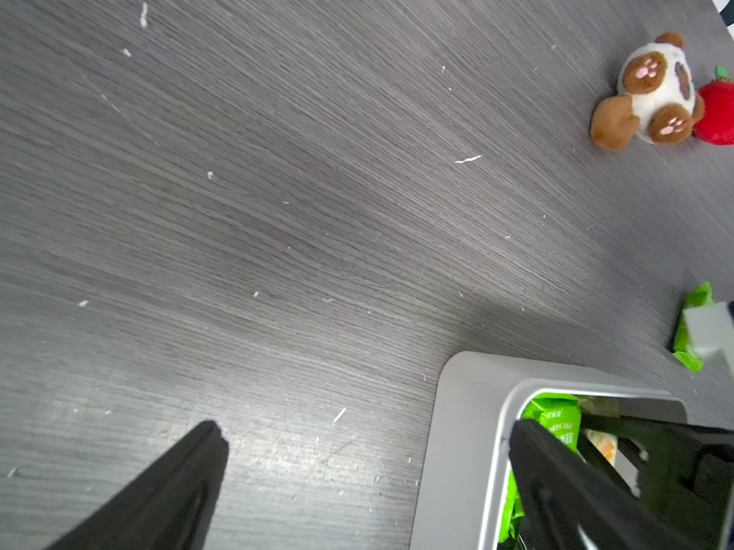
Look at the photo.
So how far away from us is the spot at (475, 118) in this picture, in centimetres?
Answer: 21.1 centimetres.
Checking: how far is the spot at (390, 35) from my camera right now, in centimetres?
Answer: Roughly 18.1 centimetres from the viewpoint.
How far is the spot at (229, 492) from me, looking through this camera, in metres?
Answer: 0.154 metres, roughly.
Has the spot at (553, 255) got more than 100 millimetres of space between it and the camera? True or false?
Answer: True
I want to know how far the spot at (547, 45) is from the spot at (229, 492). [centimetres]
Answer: My estimate is 35.1 centimetres.
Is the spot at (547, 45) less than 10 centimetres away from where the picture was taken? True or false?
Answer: False
